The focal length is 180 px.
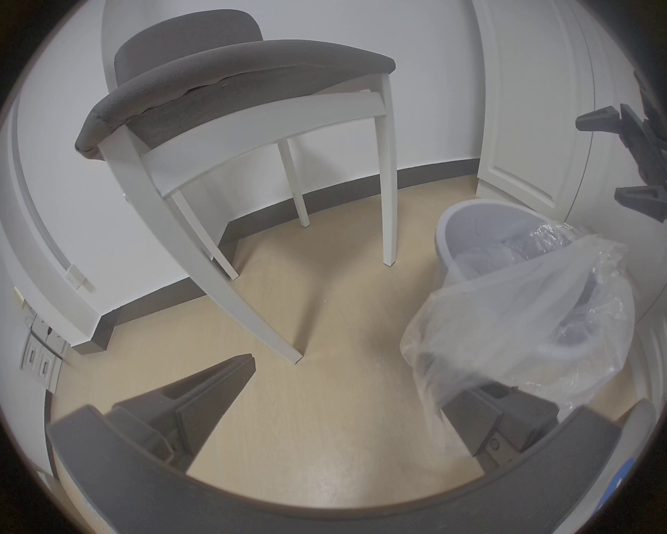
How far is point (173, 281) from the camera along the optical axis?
463 millimetres

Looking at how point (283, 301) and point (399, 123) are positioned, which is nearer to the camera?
point (283, 301)

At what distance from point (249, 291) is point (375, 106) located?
0.530m

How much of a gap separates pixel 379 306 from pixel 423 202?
50.9 cm

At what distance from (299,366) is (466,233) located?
0.380 m

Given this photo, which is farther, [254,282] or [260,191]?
[260,191]

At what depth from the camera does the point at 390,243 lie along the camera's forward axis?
0.414 metres

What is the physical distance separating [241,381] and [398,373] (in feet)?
0.985

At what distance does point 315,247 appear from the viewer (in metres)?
0.584

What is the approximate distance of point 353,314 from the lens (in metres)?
0.390

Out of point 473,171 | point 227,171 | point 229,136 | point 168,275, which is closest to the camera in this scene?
point 229,136

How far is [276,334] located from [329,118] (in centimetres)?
30.2

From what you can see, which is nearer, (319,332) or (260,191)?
(319,332)

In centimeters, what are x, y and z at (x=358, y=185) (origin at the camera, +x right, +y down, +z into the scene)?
(11.0, -34.7, 71.6)

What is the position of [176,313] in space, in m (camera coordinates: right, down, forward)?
(-0.552, 0.164, 0.498)

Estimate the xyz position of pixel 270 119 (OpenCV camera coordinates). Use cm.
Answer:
(-5.7, -13.6, 13.1)

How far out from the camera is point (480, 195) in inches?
24.00

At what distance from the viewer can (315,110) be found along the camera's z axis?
155 mm

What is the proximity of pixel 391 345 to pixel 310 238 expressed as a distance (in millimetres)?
438

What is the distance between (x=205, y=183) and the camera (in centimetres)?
54.3

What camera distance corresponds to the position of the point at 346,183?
698 mm

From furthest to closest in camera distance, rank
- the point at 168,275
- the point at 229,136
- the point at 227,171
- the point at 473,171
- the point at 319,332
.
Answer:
the point at 473,171 > the point at 227,171 > the point at 168,275 > the point at 319,332 > the point at 229,136

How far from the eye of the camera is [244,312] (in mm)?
203
